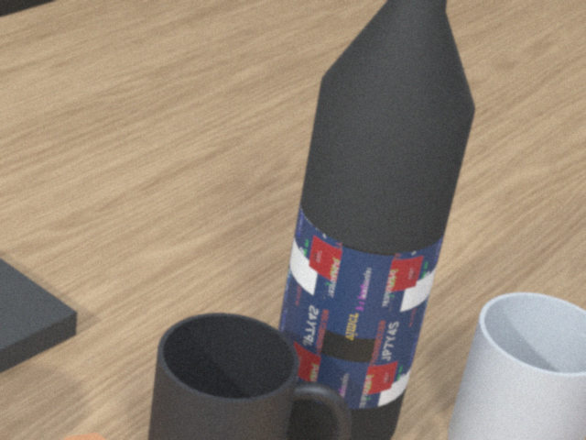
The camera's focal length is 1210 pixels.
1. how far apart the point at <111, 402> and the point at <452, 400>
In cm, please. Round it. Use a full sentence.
A straight line from the point at <111, 402> to the point at <452, 400> would be 23 centimetres long.
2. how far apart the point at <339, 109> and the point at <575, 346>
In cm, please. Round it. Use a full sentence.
A straight line from the point at <339, 109> to the point at <575, 346> would be 25 centimetres long.
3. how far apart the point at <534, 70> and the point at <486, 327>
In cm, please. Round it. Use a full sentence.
A straight line from the point at <534, 70> to the point at <486, 327> would be 63 centimetres long.
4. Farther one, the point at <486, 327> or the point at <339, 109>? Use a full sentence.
Between the point at <339, 109> and the point at <486, 327>, the one that lies farther from the camera is the point at <486, 327>.
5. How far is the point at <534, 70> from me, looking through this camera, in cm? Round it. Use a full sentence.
The distance from the camera to the point at <534, 70> is 134 centimetres.
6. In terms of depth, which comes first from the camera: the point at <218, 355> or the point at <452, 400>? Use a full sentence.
Looking at the point at <218, 355> and the point at <452, 400>, what sits nearer the lens is the point at <218, 355>.
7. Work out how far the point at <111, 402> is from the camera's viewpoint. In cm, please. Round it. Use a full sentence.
The distance between the lens and the point at <111, 402> is 77 centimetres.
